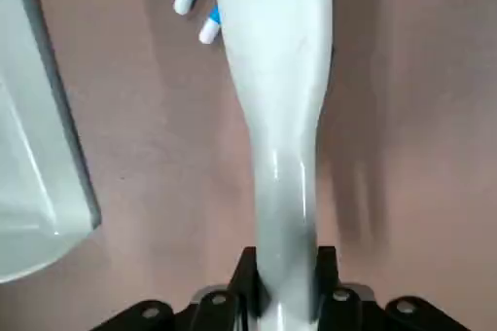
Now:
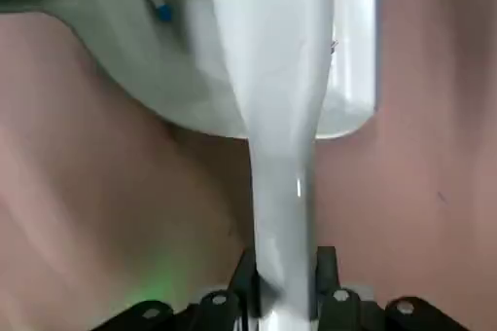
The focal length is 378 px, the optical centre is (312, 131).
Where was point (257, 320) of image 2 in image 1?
moved
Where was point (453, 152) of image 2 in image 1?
[205, 278]
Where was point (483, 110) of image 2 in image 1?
[226, 227]
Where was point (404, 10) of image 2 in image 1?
[99, 117]
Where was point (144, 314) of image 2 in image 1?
on the gripper
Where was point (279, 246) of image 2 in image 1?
moved
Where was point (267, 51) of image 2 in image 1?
moved
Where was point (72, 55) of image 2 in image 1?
out of view
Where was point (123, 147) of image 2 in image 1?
out of view
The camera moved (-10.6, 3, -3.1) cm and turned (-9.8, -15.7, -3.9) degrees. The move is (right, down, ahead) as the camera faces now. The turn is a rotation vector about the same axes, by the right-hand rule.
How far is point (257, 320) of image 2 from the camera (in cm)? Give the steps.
Same point in image 1: it moved, so can't triangulate
Depth by eye ~ 13.0 cm
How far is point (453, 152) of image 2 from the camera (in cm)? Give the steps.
Same point in image 1: (205, 278)
Lens distortion: small
Corrected for the turn = (205, 278) rotated by (9.8, 15.7, 3.9) degrees = (307, 200)
Shift in x = 307 - 453 = -146 px
Pixels from centre = 307 - 312 = -5 px
Depth = (focal length * move right - pixels from centre * move ahead) / shift = (378 * (-10.6) - (-5) * (-3.1)) / (-146) = (-4006.8 - 15.5) / (-146) = -4022.3 / (-146) = 27.6 cm
